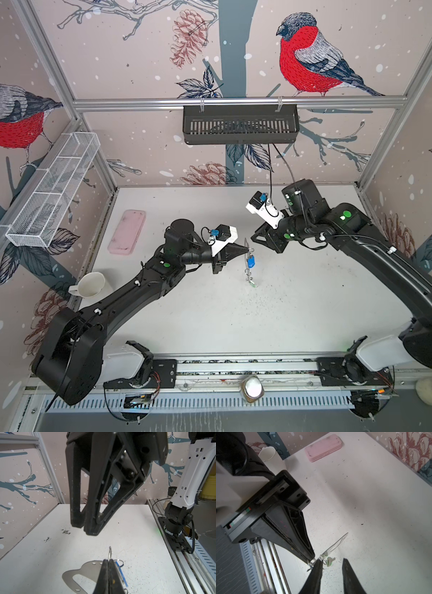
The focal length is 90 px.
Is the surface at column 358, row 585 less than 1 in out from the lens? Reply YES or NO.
NO
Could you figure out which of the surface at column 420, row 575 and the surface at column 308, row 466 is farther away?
the surface at column 308, row 466
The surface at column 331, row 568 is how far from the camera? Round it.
roughly 14 in
